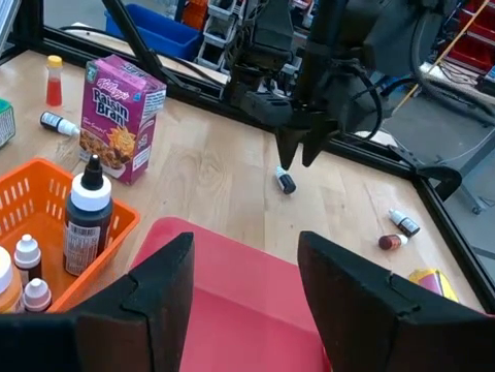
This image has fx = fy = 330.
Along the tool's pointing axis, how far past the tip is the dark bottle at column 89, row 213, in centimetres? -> 12 cm
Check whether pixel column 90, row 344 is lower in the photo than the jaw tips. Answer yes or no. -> Yes
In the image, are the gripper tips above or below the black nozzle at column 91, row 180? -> Below
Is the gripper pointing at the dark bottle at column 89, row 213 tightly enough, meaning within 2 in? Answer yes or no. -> No
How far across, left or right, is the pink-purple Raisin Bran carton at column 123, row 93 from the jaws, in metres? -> Left by 0.10 m
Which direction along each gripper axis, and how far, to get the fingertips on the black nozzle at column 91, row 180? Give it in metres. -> Left by 0.10 m; down by 0.02 m; forward by 0.12 m
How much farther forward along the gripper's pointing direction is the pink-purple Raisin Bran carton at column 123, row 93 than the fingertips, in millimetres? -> 237 mm
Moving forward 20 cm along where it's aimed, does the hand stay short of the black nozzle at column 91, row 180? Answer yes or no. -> No
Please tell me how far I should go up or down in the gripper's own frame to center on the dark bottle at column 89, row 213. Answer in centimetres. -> Down by 5 cm
